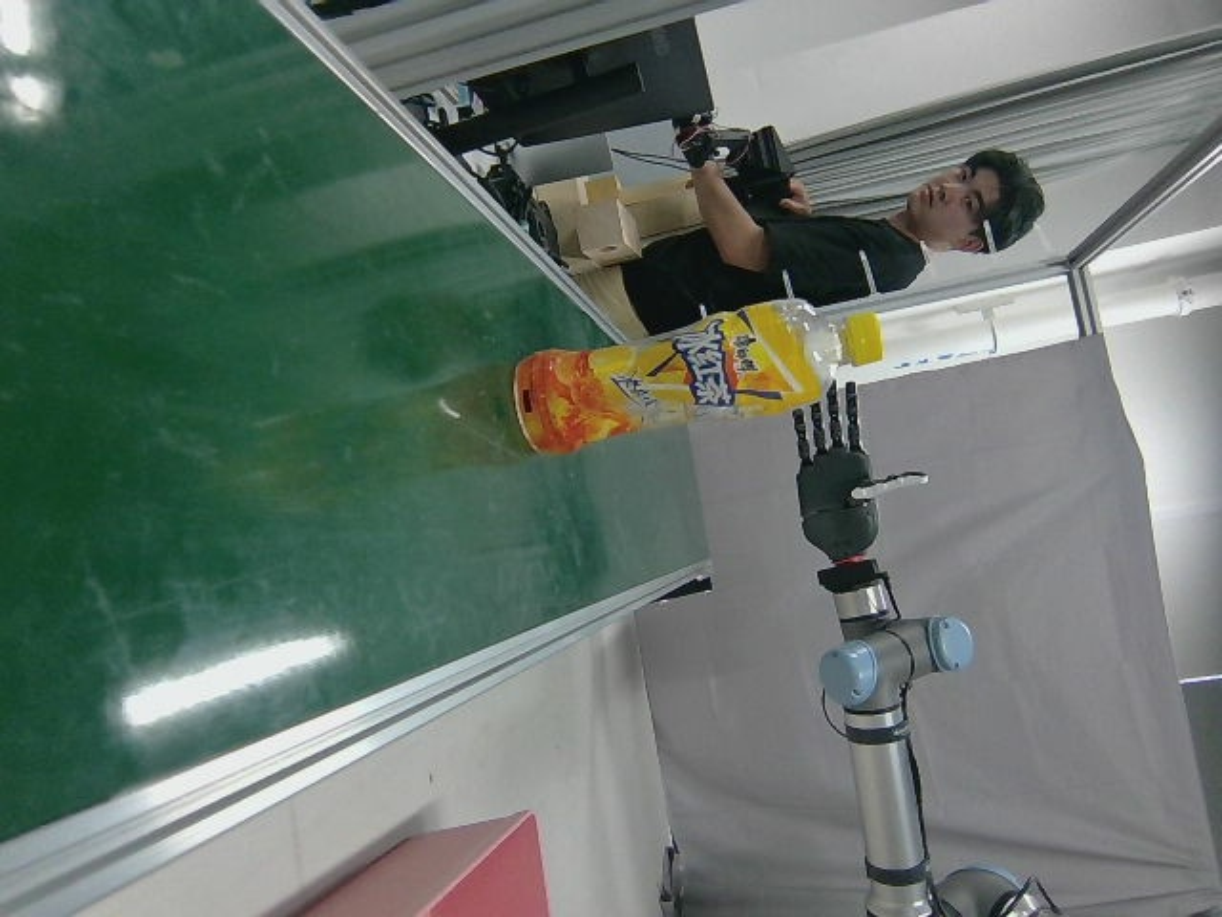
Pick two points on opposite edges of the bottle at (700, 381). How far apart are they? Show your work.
Actual size ≈ 5.9 cm
Edges: (689, 325), (708, 416)
Size in pixels = √((708 - 689)² + (416 - 325)²) = 93 px
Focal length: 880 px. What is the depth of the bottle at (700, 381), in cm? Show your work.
Distance = focal length · actual size / size in pixels = 880 · 5.9 / 93 = 55.8 cm
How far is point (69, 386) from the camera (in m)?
0.19
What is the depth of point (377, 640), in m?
0.31
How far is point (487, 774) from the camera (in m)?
0.88
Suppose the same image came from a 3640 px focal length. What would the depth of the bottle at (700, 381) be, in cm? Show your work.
Distance = focal length · actual size / size in pixels = 3640 · 5.9 / 93 = 230.9 cm
